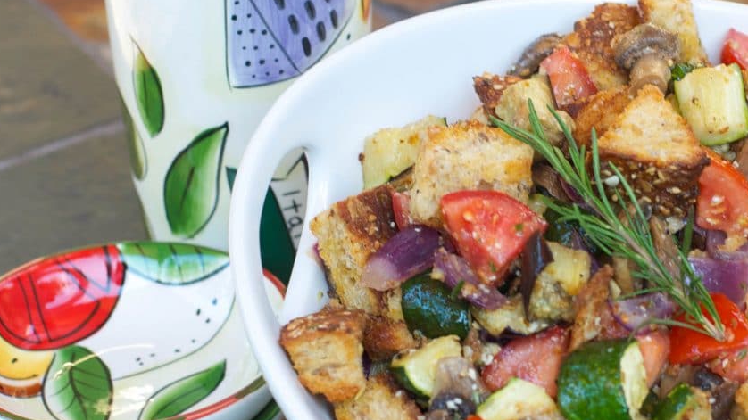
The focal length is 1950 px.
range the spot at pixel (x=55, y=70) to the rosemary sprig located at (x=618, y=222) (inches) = 18
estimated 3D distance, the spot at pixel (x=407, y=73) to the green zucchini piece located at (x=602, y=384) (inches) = 7
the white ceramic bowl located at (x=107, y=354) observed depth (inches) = 29
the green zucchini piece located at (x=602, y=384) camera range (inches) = 23
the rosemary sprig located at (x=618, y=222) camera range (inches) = 24
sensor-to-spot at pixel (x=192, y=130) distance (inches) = 29
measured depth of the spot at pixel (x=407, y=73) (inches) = 27
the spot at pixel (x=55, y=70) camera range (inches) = 38
